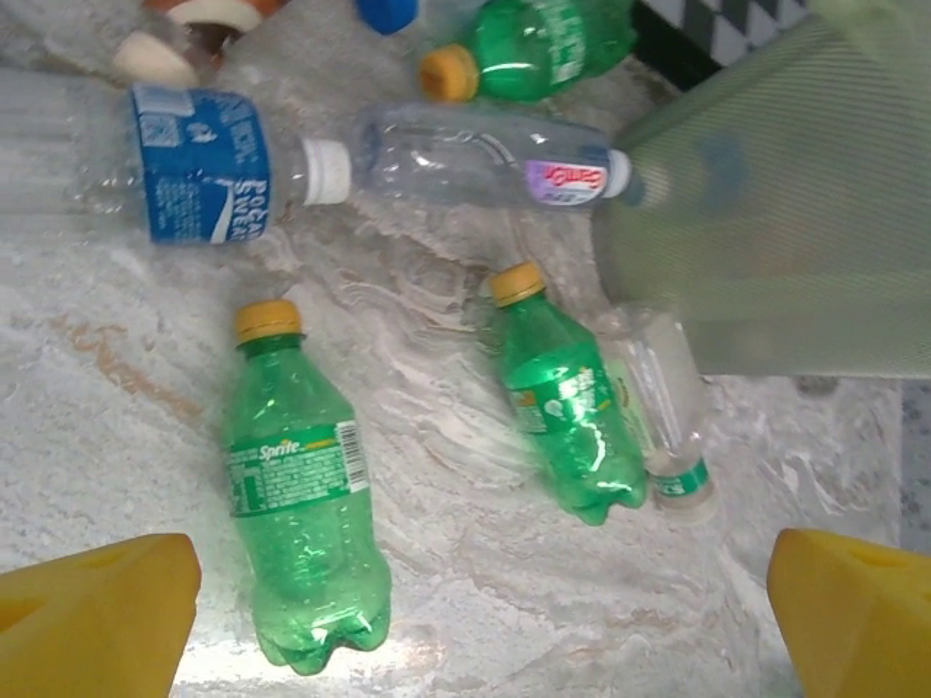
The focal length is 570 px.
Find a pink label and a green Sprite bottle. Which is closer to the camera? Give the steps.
Pink label: pixel (566, 182), depth ≈ 33.9 cm
Green Sprite bottle: pixel (298, 509), depth ≈ 23.4 cm
Compare the depths: 23.4 < 33.9
Closer: green Sprite bottle
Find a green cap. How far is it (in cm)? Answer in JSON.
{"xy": [681, 480], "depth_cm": 39.0}
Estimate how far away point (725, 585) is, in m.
0.467
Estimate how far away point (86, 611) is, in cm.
6.9
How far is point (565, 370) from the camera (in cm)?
31.6
